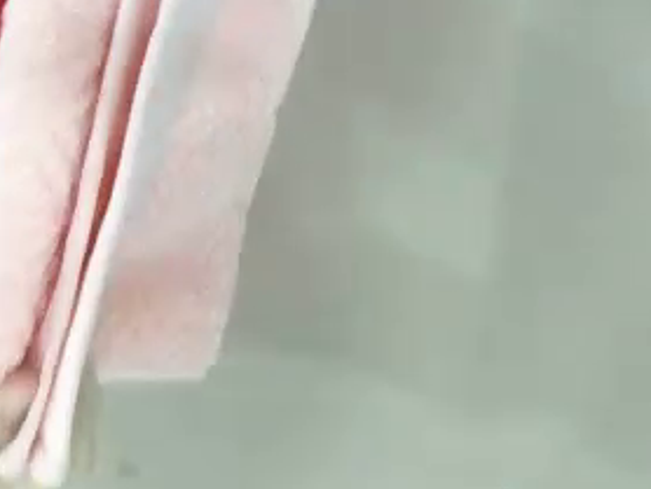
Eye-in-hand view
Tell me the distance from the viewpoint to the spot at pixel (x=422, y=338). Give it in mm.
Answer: ~616 mm.
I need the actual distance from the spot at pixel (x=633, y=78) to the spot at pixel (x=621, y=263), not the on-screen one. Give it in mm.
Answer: ~133 mm.
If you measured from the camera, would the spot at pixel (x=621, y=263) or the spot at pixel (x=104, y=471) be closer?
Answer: The spot at pixel (x=621, y=263).
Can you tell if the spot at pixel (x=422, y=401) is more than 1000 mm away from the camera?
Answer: Nope.
